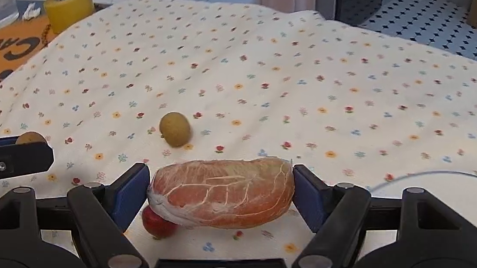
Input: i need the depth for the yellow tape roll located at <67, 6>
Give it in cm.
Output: About 43.7 cm.
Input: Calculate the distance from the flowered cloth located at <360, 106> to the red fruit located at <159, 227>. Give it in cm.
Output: Looks like 20.2 cm.
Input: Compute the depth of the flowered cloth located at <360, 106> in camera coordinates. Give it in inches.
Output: I'd estimate 11.0 in.
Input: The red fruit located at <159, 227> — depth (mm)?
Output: Approximately 198 mm.
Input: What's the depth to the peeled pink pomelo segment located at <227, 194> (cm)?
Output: About 11.7 cm from the camera.
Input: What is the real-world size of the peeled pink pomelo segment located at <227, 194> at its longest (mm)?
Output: Estimated 57 mm.
